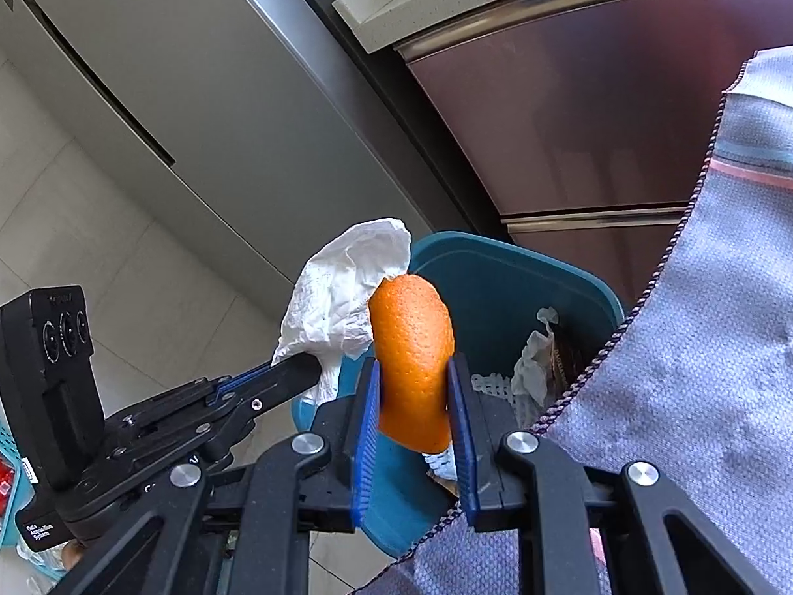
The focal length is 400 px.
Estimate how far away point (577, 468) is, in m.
0.069
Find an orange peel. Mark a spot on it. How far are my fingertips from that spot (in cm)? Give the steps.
Where the fingertips would meet: at (413, 380), depth ≈ 12.9 cm
Orange peel: at (413, 361), depth ≈ 12.0 cm
Ahead = object depth − fingertip depth = 12.0 − 12.9 = -0.9 cm
Right of the fingertips ≈ 0.0 cm
Down from the fingertips ≈ -0.9 cm
Total distance = √(ahead² + right² + down²) = √((-0.9)² + 0.0² + (-0.9)²) = 1.3 cm
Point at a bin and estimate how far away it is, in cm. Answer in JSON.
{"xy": [499, 289], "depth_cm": 29.0}
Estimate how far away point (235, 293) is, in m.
1.330
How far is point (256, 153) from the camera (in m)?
0.584
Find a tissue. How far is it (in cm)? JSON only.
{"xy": [343, 302], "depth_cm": 18.3}
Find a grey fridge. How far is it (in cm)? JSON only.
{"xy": [147, 34], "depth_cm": 42.1}
